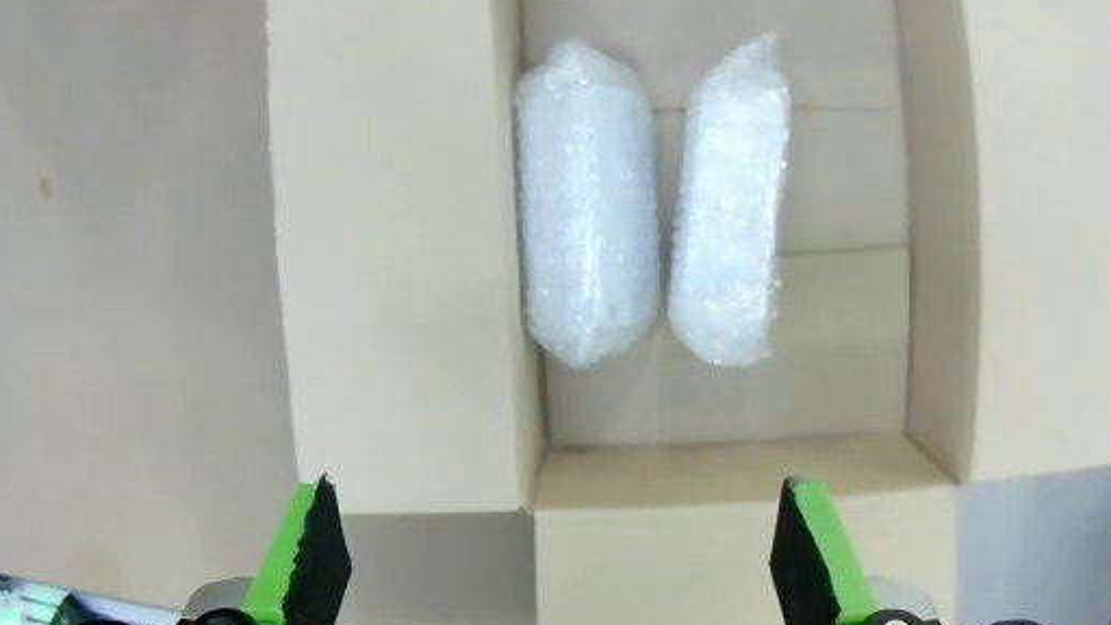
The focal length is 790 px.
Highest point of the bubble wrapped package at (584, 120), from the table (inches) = 4
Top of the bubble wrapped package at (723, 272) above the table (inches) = 3
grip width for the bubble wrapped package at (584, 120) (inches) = 3
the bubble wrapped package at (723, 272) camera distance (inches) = 16
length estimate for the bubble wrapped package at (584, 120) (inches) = 7
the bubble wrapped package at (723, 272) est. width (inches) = 2
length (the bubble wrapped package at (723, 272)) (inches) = 7
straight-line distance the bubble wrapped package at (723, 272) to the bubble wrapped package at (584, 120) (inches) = 4
